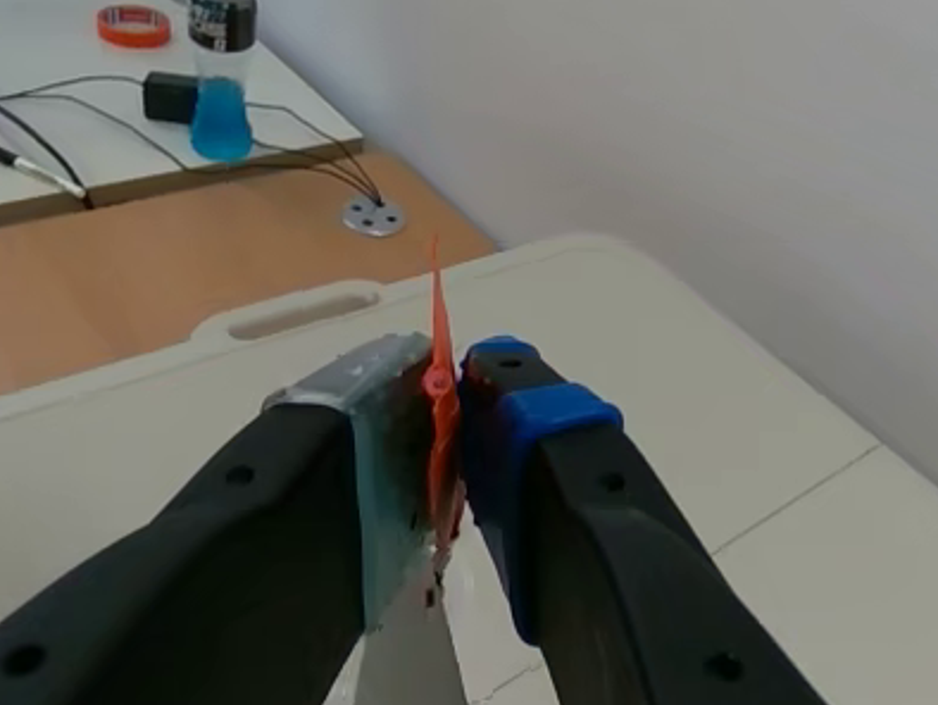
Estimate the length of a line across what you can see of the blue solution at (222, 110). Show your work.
Real span ≈ 9.1 cm
Opposite edges: (222, 79), (222, 160)
Span in pixels = 160 - 79 = 81 px
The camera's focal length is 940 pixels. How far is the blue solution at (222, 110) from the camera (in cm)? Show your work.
Distance = focal length * real span / span in pixels = 940 * 9.1 / 81 = 105.6 cm
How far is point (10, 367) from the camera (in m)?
0.80
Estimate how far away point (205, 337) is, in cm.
55.6
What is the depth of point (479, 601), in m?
0.46
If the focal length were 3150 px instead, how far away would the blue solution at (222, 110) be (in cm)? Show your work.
Distance = focal length * real span / span in pixels = 3150 * 9.1 / 81 = 353.9 cm
